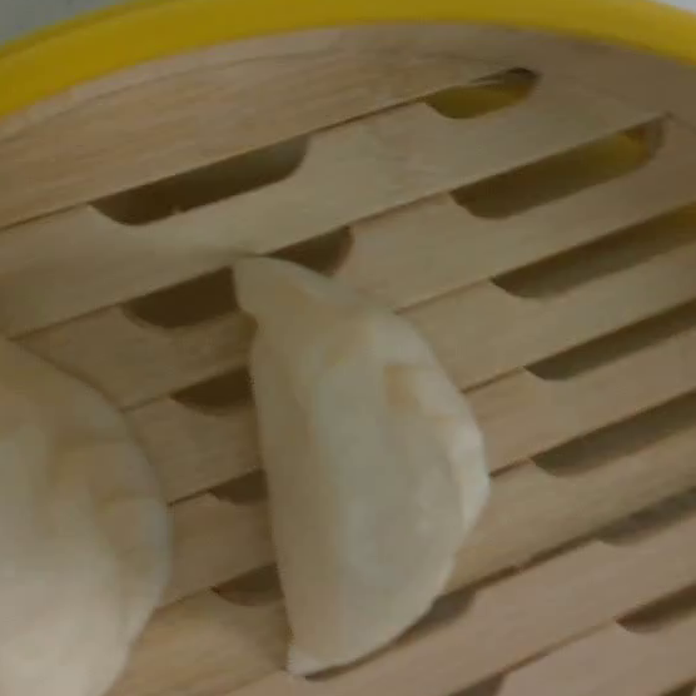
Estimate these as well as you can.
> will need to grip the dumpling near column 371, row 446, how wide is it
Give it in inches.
about 1.2 inches
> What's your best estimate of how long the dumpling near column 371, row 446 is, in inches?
about 1.8 inches
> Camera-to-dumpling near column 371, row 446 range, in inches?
about 5.6 inches
